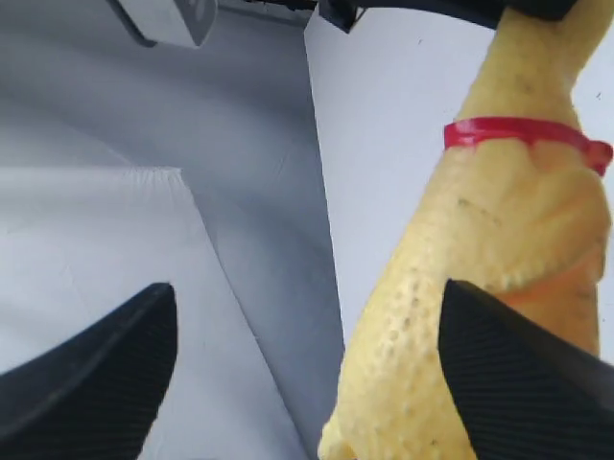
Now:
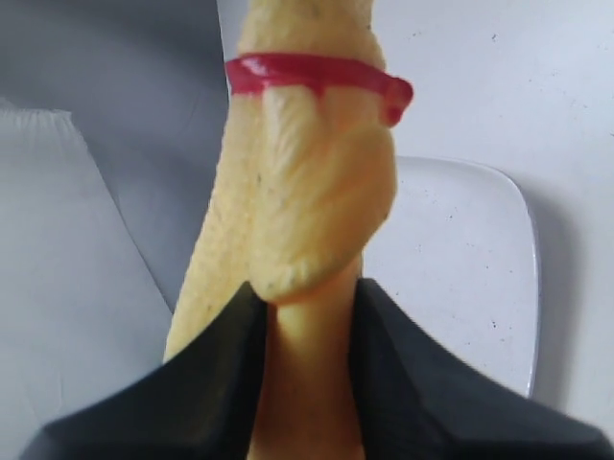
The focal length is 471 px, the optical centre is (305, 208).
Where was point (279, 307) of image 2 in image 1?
moved
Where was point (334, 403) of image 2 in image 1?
moved
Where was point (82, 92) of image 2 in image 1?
[190, 150]
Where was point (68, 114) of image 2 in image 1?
[178, 171]
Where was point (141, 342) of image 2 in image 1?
[236, 384]
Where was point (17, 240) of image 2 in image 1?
[133, 283]
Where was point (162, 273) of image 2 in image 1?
[255, 317]
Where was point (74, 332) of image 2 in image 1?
[177, 370]
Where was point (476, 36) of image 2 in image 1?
[581, 99]
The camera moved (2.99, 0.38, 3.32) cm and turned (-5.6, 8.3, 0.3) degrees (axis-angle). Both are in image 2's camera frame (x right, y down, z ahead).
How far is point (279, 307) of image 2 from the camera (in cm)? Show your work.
In image 1: it moved, so can't triangulate
Depth by eye ≈ 10.6 cm
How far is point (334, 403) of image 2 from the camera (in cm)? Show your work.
In image 1: it moved, so can't triangulate
Depth by eye ≈ 10.7 cm
